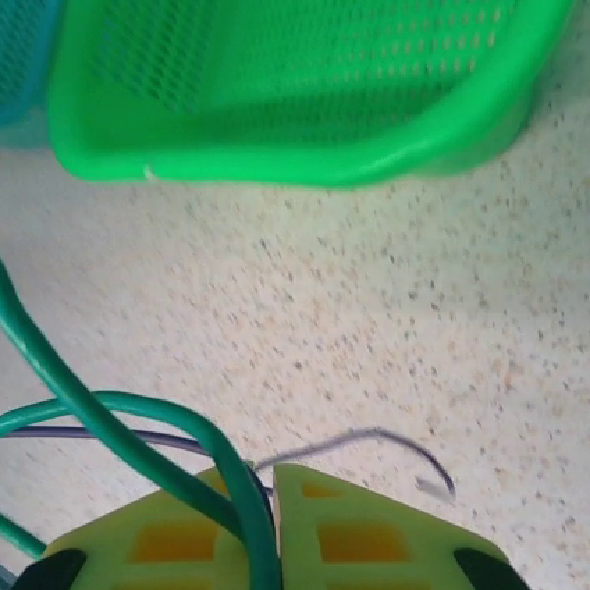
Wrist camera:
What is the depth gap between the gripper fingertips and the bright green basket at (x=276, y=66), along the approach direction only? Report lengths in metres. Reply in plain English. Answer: The approach-axis offset between the TCP and the bright green basket at (x=276, y=66) is 0.282 metres.
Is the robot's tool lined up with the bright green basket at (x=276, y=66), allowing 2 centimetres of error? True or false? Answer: False.
